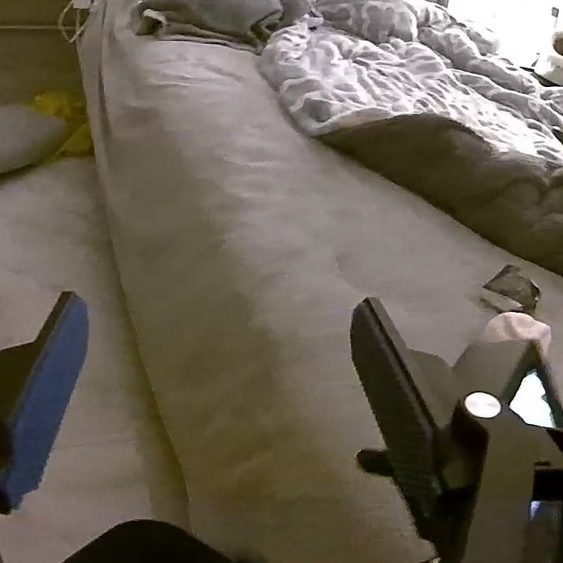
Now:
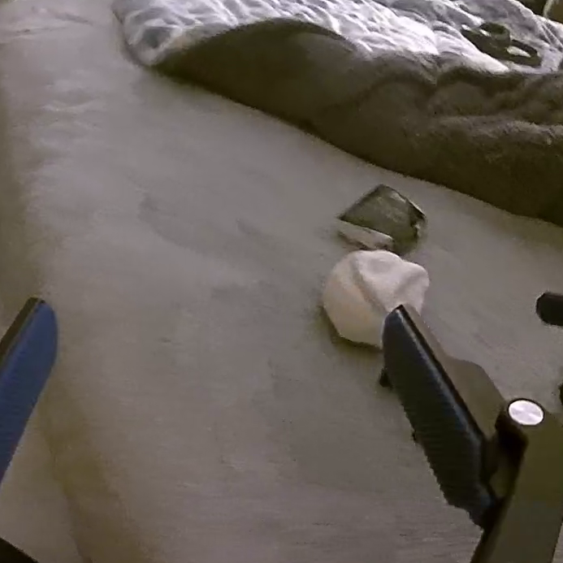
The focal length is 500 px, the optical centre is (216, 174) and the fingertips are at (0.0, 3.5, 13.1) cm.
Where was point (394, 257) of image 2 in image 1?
[531, 318]
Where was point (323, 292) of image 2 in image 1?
[480, 339]
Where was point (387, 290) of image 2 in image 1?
[530, 340]
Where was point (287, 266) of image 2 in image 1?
[447, 319]
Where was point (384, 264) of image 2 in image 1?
[527, 322]
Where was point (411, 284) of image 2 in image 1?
[543, 338]
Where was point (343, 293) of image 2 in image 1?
[499, 341]
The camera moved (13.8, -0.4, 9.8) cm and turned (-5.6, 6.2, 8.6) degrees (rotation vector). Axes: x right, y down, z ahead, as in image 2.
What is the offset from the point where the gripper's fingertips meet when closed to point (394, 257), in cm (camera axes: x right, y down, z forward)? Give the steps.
In image 1: (531, 318)
Lens distortion: too large to triangulate
Depth by eye ≈ 30.9 cm
Right of the camera ≈ 11.6 cm
Down from the camera ≈ 5.5 cm
From the fingertips = (right, down, depth) - fingertips = (11.6, 5.5, 30.9) - (0.0, 3.5, 13.1) = (11.6, 2.0, 17.8) cm
If I closed now, would that point be between the fingertips? no
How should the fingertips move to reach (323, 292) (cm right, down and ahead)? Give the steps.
In image 1: (480, 339)
Lens distortion: too large to triangulate
Depth by eye ≈ 31.6 cm
Right of the camera ≈ 7.0 cm
Down from the camera ≈ 7.7 cm
From the fingertips = (right, down, depth) - fingertips = (7.0, 7.7, 31.6) - (0.0, 3.5, 13.1) = (7.0, 4.2, 18.5) cm
If I closed now, would that point be between the fingertips? no
